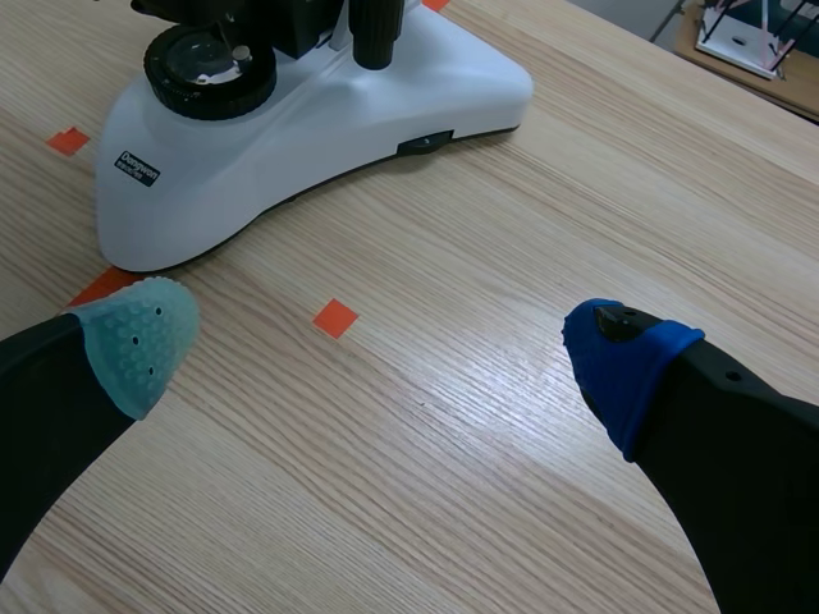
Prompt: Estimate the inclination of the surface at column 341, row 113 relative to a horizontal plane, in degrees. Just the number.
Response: 46

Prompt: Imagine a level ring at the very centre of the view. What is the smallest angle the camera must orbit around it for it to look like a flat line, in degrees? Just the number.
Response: 64

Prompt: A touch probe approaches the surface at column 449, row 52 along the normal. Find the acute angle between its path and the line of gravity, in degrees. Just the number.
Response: 17

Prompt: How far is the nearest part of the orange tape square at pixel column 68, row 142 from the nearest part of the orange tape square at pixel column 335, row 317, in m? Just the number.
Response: 0.193

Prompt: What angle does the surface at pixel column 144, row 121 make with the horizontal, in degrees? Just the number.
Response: 25

